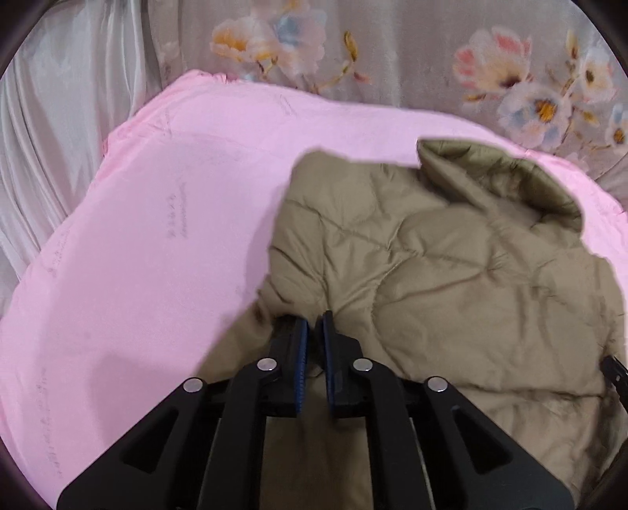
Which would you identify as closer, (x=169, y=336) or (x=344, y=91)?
(x=169, y=336)

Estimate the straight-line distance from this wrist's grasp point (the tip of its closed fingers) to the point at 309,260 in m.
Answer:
0.034

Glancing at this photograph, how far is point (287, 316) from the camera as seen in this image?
116 millimetres

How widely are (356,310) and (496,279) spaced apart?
95 millimetres

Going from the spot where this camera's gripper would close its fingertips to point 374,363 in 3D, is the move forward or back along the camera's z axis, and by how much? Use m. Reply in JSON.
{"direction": "back", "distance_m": 0.057}

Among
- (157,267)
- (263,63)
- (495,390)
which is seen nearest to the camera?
(495,390)

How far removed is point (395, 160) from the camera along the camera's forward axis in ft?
1.025

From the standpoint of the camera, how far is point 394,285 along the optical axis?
137 millimetres

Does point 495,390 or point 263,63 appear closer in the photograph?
point 495,390

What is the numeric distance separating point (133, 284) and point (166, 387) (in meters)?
0.100

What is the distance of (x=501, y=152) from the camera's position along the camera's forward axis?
221 millimetres

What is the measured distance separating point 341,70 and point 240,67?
24.7cm

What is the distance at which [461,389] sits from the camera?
0.094 metres

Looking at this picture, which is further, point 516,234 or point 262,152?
point 262,152

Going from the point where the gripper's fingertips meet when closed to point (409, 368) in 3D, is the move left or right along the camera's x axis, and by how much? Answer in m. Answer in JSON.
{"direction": "right", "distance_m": 0.049}

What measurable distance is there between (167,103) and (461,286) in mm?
538

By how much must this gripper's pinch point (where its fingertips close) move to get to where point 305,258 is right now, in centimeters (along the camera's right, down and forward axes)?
(-0.5, -3.2, 1.2)

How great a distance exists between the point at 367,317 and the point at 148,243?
0.713ft

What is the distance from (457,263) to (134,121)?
1.828ft

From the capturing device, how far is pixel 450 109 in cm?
40.3

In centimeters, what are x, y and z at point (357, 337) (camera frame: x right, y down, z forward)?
(2.3, 4.3, 12.0)

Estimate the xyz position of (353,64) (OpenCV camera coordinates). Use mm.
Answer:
(82, -397, 385)

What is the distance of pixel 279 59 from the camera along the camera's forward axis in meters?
0.406

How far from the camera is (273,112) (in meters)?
0.356

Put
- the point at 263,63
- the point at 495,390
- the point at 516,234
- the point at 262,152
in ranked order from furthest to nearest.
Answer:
the point at 263,63 → the point at 262,152 → the point at 516,234 → the point at 495,390

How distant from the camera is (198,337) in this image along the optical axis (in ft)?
0.491

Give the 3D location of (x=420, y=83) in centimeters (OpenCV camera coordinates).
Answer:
(22.5, -36.1, 37.9)
